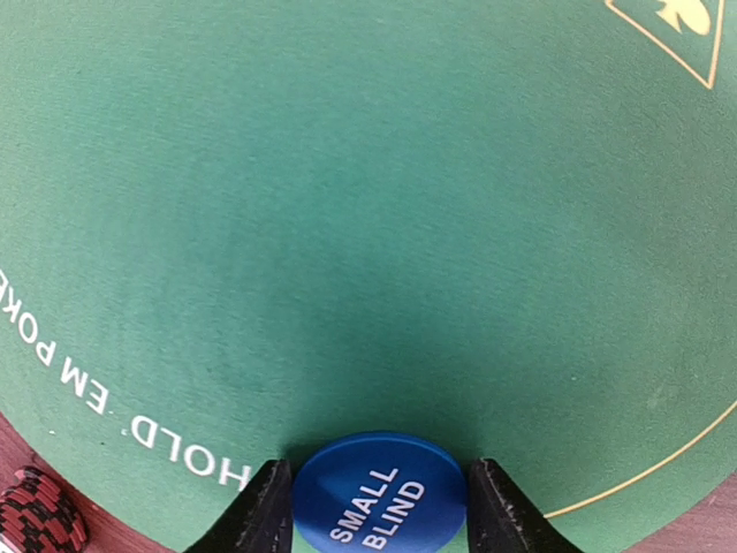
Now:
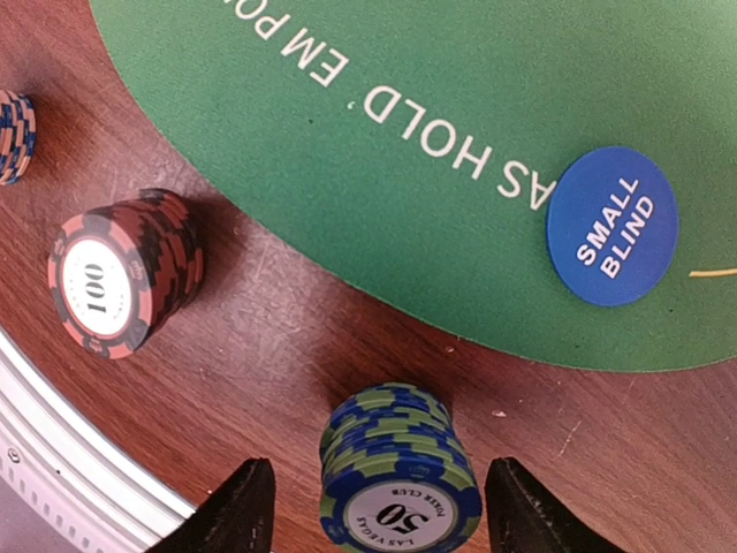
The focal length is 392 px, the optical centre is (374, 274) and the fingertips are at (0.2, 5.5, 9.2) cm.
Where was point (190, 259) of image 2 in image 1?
[70, 531]
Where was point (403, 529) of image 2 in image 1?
out of view
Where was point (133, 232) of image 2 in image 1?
[16, 539]
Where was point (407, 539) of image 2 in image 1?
out of view
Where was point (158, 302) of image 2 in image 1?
out of view
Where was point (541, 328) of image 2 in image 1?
out of view
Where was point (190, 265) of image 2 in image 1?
[72, 535]
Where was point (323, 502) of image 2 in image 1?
out of view
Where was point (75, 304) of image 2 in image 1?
out of view
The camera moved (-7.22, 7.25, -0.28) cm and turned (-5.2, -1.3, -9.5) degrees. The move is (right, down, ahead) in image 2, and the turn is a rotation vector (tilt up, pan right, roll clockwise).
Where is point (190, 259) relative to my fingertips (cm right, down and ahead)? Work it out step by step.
Same point in image 1: (70, 531)
Lens distortion: too large to triangulate
Depth by eye ~ 10.6 cm
Right of the camera ~ -5.4 cm
Down from the camera ~ -0.4 cm
From the fingertips = (right, down, depth) - fingertips = (-5.4, -0.4, 10.6) - (0.2, 5.5, 9.2) = (-5.6, -5.9, 1.4) cm
Between the fingers? no
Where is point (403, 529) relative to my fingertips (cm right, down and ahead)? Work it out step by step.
Same point in image 1: out of view, so can't triangulate
Depth by eye ~ 8.1 cm
Right of the camera ~ 0.7 cm
Down from the camera ~ 6.2 cm
From the fingertips = (right, down, depth) - fingertips = (0.7, 6.2, 8.1) - (0.2, 5.5, 9.2) = (0.5, 0.7, -1.1) cm
Between the fingers? yes
